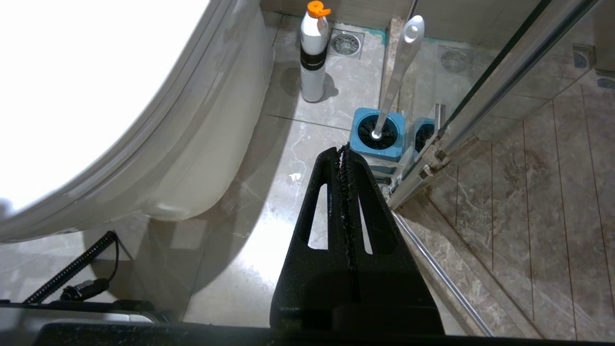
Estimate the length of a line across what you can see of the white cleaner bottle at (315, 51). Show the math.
Real size ≈ 5.7 cm
Edge pixels: (300, 50), (326, 52)
Apparent size = √((326 − 300)² + (52 − 50)²) = 26 px
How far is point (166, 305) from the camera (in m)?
0.644
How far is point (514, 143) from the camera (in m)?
0.753
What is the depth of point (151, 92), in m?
0.315
